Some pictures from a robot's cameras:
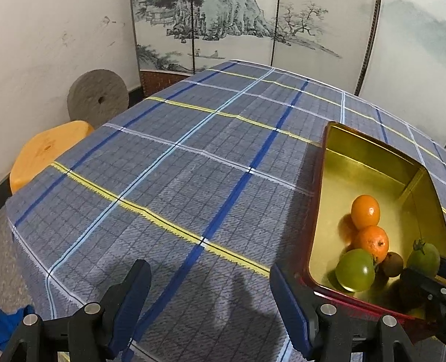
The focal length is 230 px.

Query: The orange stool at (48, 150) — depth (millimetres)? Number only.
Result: 534
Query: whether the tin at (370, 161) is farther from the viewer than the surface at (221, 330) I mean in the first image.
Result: yes
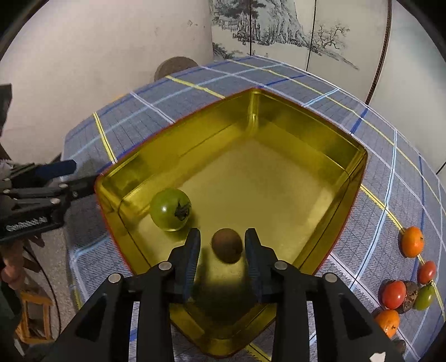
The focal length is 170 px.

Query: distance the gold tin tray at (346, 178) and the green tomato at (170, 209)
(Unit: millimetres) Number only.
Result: 202
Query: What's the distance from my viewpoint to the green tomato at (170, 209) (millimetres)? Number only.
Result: 128
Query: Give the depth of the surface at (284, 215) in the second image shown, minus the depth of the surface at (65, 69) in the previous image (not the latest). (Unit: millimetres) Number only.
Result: -866
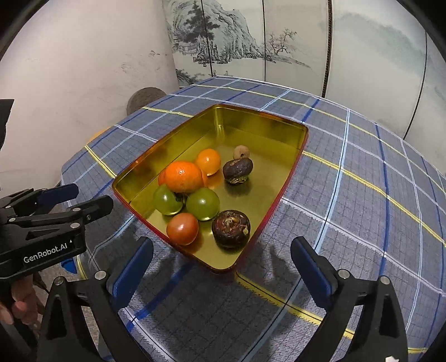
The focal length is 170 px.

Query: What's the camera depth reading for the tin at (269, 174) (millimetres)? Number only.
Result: 230
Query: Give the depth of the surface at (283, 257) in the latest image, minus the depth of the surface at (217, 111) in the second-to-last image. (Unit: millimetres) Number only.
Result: -34
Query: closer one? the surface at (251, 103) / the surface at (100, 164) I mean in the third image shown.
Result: surface at (100, 164)
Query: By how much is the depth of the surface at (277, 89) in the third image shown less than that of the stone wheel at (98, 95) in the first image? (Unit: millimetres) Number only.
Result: 782
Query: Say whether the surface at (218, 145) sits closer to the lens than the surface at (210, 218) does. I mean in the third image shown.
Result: no
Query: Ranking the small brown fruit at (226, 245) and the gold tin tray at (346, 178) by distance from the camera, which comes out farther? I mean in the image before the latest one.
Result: gold tin tray
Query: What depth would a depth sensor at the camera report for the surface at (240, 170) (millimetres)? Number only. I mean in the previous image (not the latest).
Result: 185
